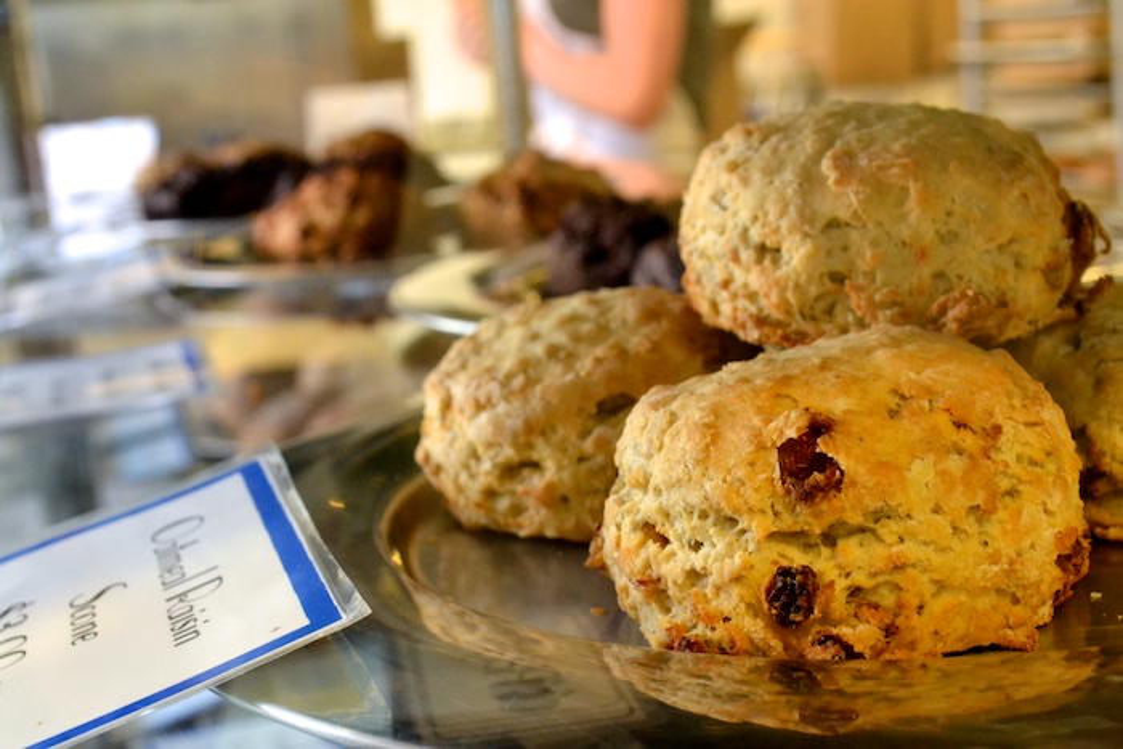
What is the longest dimension of the scone @ [846, 504]? Reply in plain English.
=> Approximately 9cm.
What distance is the scone @ [846, 504] from the camera at? Reply in plain English.
=> The depth is 35cm.
